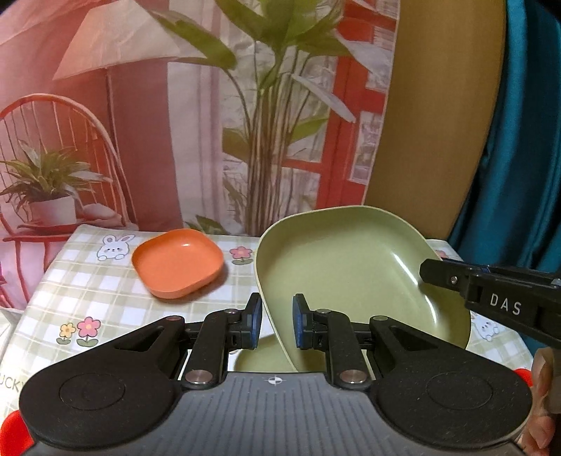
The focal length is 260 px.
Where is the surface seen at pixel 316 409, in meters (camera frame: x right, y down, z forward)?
(0.010, 0.040, 0.049)

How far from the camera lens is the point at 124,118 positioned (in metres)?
0.363

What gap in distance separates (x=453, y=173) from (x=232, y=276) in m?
0.527

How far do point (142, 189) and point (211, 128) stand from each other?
19.1 centimetres

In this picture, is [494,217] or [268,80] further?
[494,217]

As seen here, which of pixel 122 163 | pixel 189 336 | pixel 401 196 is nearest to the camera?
pixel 189 336

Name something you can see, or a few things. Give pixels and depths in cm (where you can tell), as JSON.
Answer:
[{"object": "teal curtain", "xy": [518, 140]}, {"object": "orange plate", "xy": [177, 261], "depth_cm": 42.3}, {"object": "large green plate", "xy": [351, 276], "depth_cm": 18.2}]

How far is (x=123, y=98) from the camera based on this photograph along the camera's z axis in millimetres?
339

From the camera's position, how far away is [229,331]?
0.091m

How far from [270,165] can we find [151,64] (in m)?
0.279

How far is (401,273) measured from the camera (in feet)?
0.615

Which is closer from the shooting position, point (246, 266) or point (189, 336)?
point (189, 336)

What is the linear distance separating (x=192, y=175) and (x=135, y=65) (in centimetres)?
23.3

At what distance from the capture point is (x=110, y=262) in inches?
15.91

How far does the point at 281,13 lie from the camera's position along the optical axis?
0.967ft

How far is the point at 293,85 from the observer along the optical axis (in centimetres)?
37.4

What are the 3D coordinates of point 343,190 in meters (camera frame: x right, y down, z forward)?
(0.140, -0.086, 0.498)

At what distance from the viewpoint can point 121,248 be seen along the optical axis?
443 mm
